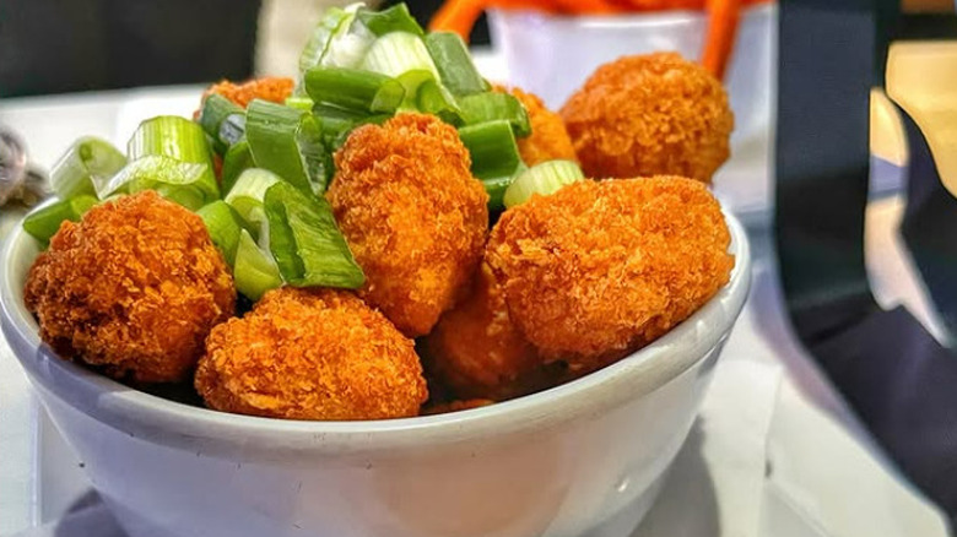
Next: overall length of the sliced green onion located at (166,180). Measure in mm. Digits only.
22

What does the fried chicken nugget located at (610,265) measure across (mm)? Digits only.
30

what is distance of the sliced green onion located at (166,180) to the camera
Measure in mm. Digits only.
296

